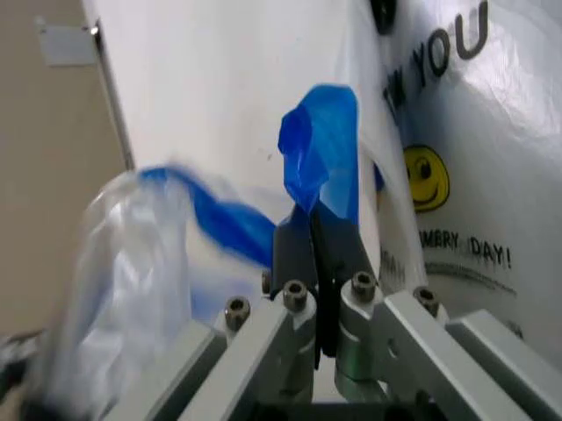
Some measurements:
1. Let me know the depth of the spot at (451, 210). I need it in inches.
11.4 in.
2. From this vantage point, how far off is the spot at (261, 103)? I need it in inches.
19.3 in, roughly.
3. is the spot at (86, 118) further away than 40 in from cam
yes
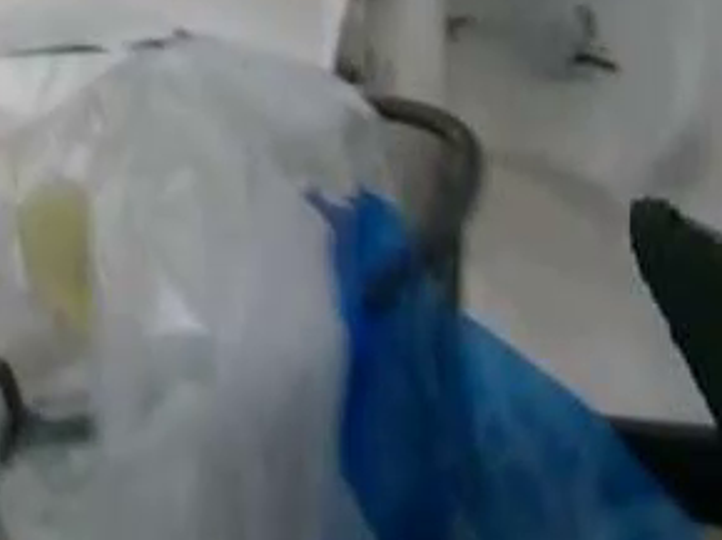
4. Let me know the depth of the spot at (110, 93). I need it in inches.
6.9 in.
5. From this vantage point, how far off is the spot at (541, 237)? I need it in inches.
21.7 in, roughly.
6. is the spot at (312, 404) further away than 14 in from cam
no
